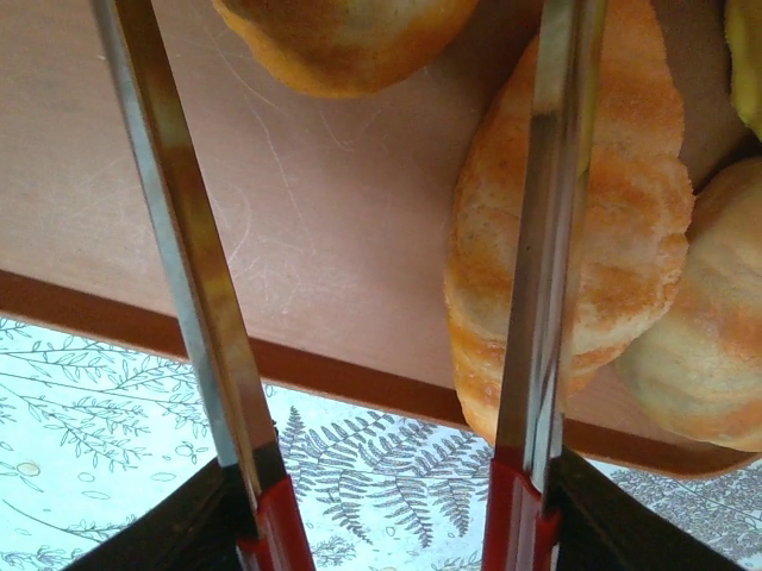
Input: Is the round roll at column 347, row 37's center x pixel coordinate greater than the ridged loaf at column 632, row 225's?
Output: No
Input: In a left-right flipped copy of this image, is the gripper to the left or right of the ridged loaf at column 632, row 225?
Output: Right
